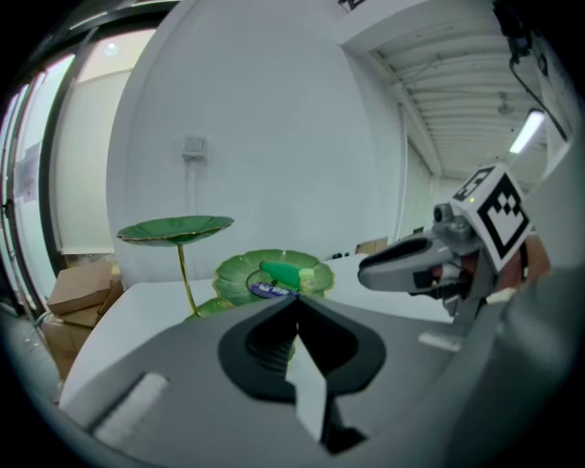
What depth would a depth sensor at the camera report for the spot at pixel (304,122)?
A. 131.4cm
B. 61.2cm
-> B
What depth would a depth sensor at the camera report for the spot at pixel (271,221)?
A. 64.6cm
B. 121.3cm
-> A
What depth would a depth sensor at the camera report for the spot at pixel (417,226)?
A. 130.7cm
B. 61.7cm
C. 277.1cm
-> C
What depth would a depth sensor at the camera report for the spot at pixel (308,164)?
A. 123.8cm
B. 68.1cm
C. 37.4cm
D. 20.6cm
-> B
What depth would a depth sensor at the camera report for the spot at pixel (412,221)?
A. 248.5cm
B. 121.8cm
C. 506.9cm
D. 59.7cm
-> A
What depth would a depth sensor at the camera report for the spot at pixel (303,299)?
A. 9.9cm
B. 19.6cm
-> A
